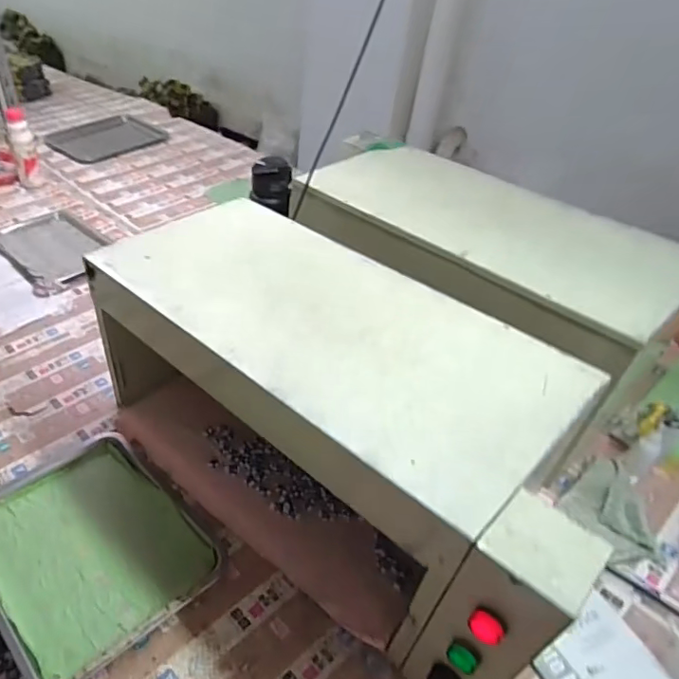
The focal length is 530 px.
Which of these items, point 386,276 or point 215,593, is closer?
point 215,593

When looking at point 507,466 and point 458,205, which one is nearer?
point 507,466

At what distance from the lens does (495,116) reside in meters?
2.04

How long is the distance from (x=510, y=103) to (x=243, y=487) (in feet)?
5.77

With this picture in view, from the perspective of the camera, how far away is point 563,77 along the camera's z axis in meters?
1.87

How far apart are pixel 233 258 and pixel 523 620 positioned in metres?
0.52

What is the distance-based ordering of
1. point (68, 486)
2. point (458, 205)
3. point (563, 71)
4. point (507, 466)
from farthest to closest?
point (563, 71) → point (458, 205) → point (68, 486) → point (507, 466)

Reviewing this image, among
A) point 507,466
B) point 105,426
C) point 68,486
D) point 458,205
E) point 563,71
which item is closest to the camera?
point 507,466

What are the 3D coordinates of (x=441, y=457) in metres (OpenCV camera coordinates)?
(0.087, 0.108, 0.484)

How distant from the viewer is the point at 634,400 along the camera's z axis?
935mm

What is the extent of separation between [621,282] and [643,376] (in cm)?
23.3

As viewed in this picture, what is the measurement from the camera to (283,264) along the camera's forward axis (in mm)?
702

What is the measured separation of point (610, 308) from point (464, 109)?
1.59 m

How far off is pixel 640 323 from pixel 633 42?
1.39 m

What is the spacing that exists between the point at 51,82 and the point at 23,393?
5.402ft

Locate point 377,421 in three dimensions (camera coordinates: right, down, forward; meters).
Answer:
(0.033, 0.081, 0.508)

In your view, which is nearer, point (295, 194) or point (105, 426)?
point (105, 426)

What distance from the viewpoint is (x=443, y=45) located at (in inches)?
76.72

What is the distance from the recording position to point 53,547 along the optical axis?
0.62 metres

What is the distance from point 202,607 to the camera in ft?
1.96

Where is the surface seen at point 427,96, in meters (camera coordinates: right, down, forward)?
(0.286, -0.845, 2.052)

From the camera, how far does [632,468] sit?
2.632 ft

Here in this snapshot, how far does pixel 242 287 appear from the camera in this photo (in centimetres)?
66.0
